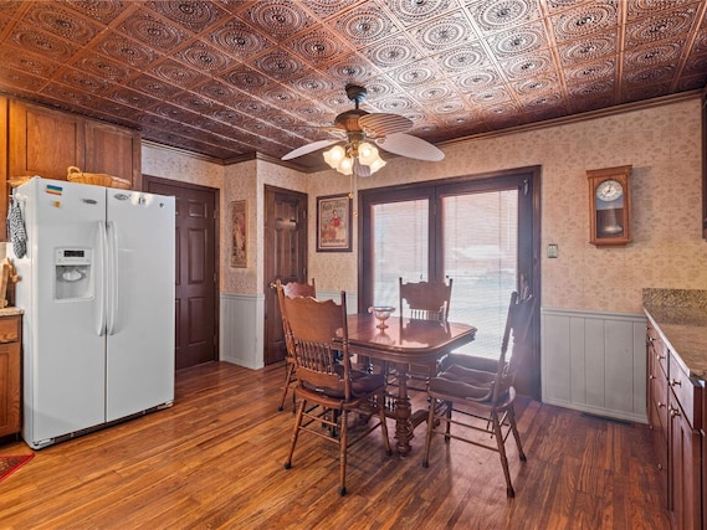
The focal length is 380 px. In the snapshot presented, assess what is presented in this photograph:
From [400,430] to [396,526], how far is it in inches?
28.5

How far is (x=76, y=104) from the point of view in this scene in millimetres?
2961

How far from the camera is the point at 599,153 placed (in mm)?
3263

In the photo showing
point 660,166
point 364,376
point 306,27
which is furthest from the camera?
point 660,166

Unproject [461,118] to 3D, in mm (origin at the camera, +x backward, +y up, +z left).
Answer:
(-3449, 1321, -966)

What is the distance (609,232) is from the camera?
317 cm

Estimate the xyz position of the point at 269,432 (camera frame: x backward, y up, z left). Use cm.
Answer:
(-282, -126, 64)

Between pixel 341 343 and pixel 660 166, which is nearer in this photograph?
pixel 341 343

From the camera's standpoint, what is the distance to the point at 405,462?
244 centimetres

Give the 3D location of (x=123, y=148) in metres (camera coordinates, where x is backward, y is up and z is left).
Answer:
(-3.44, 1.09, 2.16)

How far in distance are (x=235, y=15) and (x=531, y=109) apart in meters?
2.48

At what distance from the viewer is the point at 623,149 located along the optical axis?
10.4ft

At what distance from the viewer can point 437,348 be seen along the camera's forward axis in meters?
2.23

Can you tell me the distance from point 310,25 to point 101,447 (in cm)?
303

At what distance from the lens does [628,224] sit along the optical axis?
10.1ft

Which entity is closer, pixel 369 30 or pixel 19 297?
pixel 369 30

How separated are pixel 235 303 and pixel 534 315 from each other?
3327mm

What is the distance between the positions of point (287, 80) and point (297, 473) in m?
2.62

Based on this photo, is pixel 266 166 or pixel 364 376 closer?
pixel 364 376

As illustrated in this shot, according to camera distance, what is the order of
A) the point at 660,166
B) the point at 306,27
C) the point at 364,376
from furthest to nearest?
the point at 660,166, the point at 364,376, the point at 306,27

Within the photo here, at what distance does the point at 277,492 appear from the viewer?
210 cm

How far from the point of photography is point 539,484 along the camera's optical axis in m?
2.22

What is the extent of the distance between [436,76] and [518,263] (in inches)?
75.9
